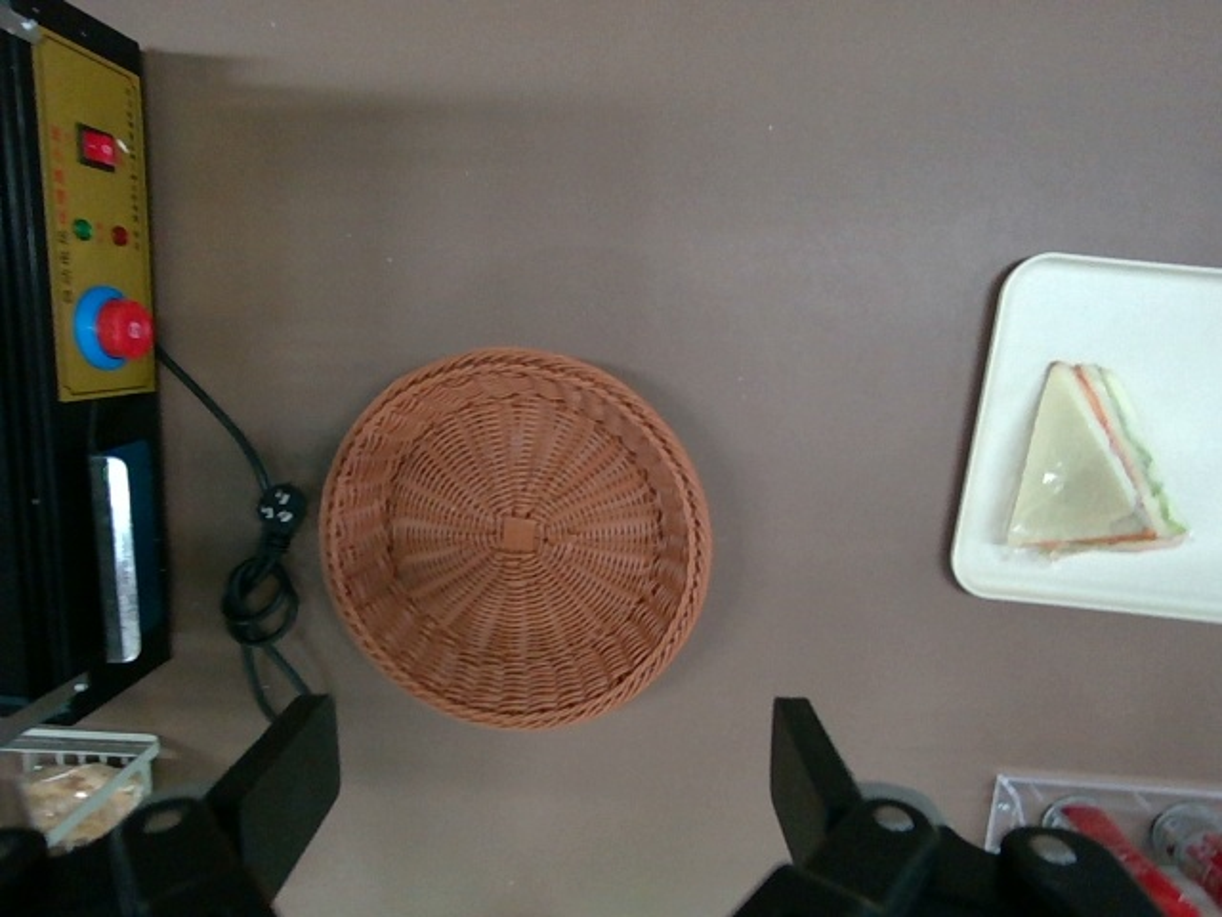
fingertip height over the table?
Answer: ~0.428 m
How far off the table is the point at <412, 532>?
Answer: ~0.015 m
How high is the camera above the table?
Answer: ~0.579 m
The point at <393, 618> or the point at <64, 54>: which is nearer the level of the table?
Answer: The point at <393, 618>
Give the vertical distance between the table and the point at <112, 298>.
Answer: ~0.068 m
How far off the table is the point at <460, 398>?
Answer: ~0.028 m
